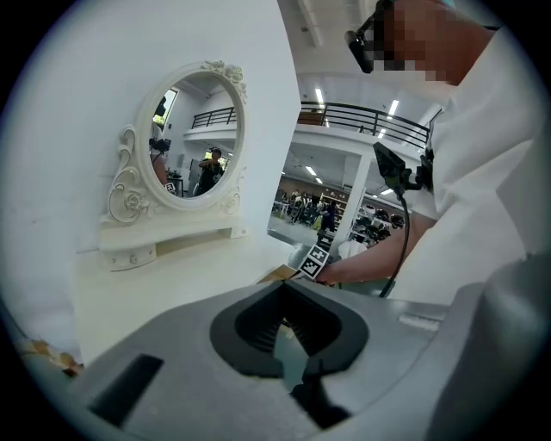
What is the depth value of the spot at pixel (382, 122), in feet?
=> 8.7
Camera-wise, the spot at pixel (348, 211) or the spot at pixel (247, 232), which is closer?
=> spot at pixel (247, 232)
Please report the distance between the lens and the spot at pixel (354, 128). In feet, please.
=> 10.1
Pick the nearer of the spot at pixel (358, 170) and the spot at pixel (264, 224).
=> spot at pixel (264, 224)
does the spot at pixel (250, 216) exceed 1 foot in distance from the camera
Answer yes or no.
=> yes
